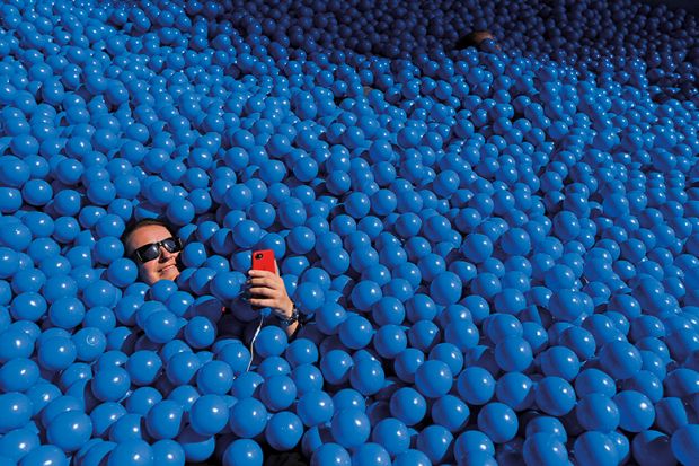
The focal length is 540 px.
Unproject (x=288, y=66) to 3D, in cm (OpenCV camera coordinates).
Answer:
(-33, -91, 296)

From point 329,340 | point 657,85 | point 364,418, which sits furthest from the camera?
point 657,85

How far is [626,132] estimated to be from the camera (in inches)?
103

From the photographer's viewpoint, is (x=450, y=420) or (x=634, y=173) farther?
(x=634, y=173)

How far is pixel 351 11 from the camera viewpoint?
3590mm

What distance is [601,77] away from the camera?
310 cm

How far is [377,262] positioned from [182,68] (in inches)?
67.1

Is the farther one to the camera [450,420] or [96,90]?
[96,90]

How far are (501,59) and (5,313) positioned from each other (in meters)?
2.68

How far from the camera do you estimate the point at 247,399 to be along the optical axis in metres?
1.39

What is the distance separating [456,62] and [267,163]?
1473 millimetres

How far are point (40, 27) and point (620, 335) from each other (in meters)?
3.00

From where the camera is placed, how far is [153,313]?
1642mm

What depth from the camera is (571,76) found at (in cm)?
302

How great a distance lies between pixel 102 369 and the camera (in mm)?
1497

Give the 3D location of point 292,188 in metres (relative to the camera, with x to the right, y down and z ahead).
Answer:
(-0.23, -0.18, 2.19)

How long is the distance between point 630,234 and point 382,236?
0.98 metres

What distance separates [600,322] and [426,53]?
2102 mm

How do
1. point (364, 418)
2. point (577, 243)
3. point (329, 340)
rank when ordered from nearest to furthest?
point (364, 418) < point (329, 340) < point (577, 243)

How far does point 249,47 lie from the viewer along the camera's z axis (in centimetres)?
307

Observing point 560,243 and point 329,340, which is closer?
point 329,340

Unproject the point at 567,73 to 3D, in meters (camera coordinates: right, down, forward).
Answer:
(1.22, -0.89, 3.04)

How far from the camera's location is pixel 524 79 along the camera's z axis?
2869mm
